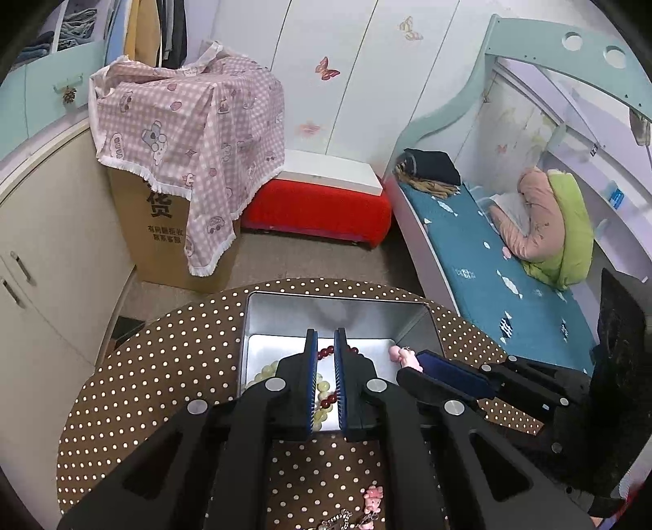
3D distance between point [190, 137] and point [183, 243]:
17 in
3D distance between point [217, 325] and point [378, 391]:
7 in
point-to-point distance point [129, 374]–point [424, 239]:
41 in
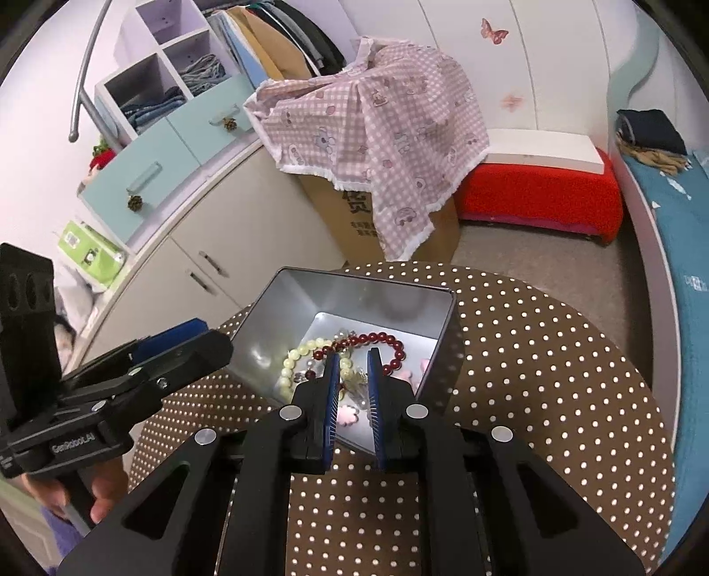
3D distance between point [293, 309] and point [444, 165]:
32 in
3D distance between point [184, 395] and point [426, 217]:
29 in
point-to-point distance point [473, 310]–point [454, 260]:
41 in
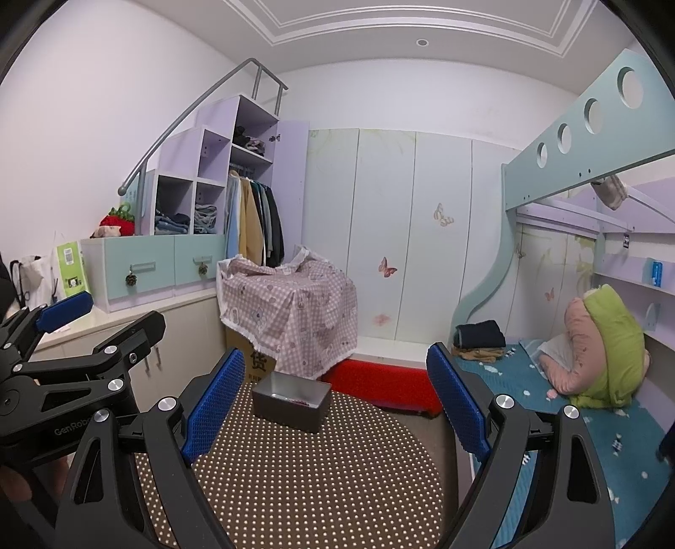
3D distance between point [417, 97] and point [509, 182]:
36 in
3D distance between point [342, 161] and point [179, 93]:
50 in
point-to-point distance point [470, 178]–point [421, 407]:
60 in
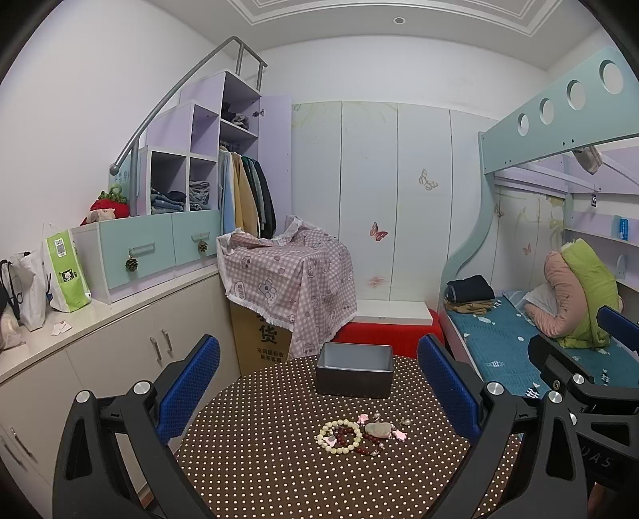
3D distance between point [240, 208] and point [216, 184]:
8 in
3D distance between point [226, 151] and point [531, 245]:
90 in
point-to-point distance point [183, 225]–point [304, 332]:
29 in
